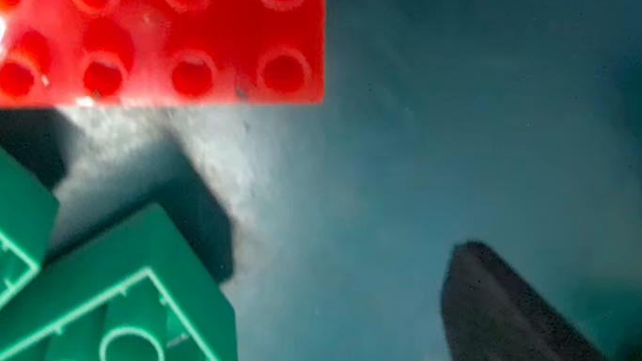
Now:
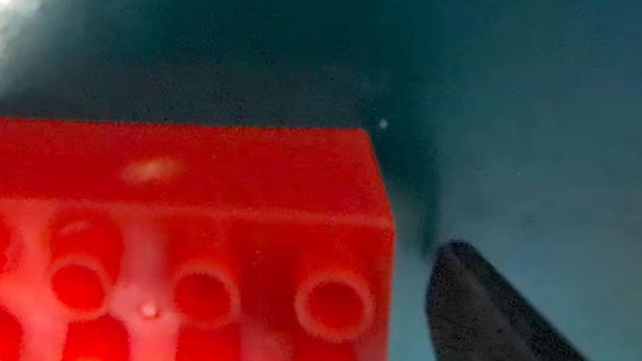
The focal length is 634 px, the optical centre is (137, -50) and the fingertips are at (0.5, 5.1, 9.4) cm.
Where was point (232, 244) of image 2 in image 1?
out of view
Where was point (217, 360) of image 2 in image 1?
[199, 40]
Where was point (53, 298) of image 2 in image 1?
[75, 2]
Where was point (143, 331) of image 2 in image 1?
[143, 35]
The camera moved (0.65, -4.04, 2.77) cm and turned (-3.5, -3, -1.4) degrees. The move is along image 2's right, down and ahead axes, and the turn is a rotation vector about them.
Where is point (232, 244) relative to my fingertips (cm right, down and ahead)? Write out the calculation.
In image 1: out of view, so can't triangulate
Estimated depth ≈ 7.9 cm
Right of the camera ≈ 1.2 cm
Down from the camera ≈ 3.4 cm
Offset = (right, down, depth) - fingertips = (1.2, 3.4, 7.9) - (0.5, 5.1, 9.4) = (0.7, -1.7, -1.5) cm
Between the fingers? no
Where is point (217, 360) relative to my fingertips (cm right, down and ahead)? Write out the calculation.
In image 1: (199, 40)
Lens distortion: small
Without the rotation = (199, 40) rotated by (3.5, 3, 1.4) degrees = (230, 3)
Disparity in y = 3 - 360 = -357 px
Pixels from centre = 3 - (-50) = 53 px
Depth = (focal length * move down - pixels from centre * move ahead) / disparity = (634 * (-4.04) - 53 * 2.77) / (-357) = (-2561.36 - 146.81) / (-357) = -2708.17 / (-357) = 7.6 cm
Right of the camera ≈ 1.0 cm
Down from the camera ≈ 4.6 cm
Offset = (right, down, depth) - fingertips = (1.0, 4.6, 7.6) - (0.5, 5.1, 9.4) = (0.5, -0.5, -1.8) cm
Between the fingers? maybe
